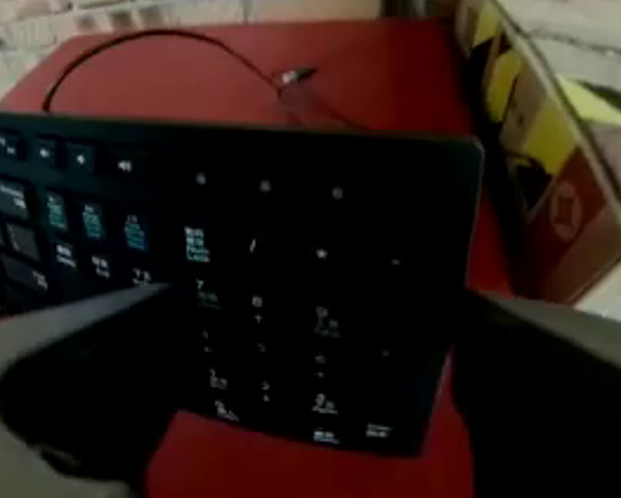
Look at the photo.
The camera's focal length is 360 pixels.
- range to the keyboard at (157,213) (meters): 0.099
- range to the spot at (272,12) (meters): 0.415
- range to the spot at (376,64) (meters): 0.341
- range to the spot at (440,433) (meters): 0.187
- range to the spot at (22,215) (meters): 0.111
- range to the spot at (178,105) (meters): 0.336
